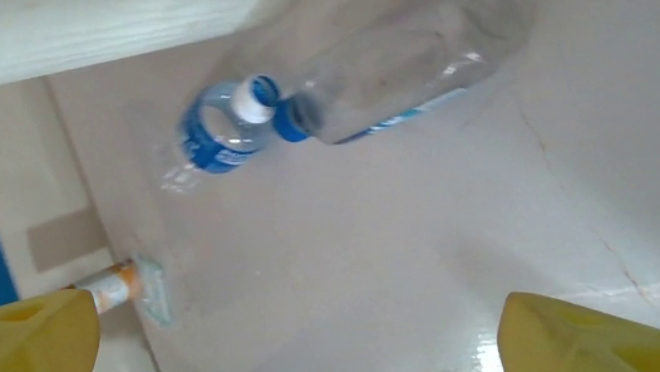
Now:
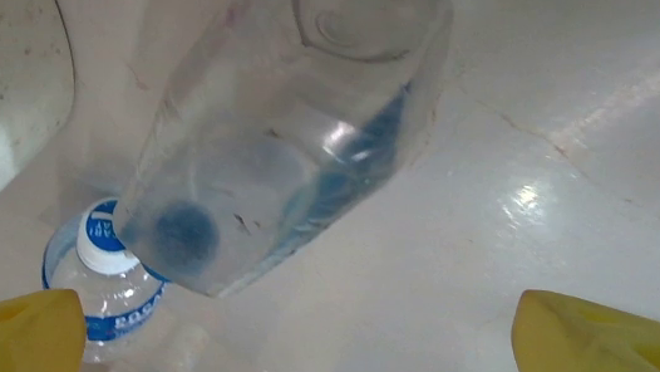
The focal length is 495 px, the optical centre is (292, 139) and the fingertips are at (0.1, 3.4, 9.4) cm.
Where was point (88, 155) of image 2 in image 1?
[259, 52]
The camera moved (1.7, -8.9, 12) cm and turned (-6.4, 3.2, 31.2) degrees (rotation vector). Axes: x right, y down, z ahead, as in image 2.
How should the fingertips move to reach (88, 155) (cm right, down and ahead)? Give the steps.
In image 1: (259, 52)
Lens distortion: small
Without the rotation = (259, 52) rotated by (6.4, -3.2, -31.2) degrees = (175, 34)
Shift in y = 34 - 155 = -121 px
Pixels from centre = 34 - 139 = -105 px
Depth = (focal length * move down - pixels from centre * move ahead) / shift = (495 * (-8.9) - (-105) * 12) / (-121) = (-4405.5 - (-1260)) / (-121) = -3145.5 / (-121) = 26.0 cm
Right of the camera = (x - centre x) * depth / focal length = (88 - 292) * 26.0 / 495 = -10.7 cm
Down from the camera = (y - centre y) * depth / focal length = (155 - 139) * 26.0 / 495 = 0.8 cm
Offset = (right, down, depth) - fingertips = (-10.7, 0.8, 26.0) - (0.1, 3.4, 9.4) = (-10.8, -2.6, 16.6) cm
Would the fingertips close on that exact spot? no
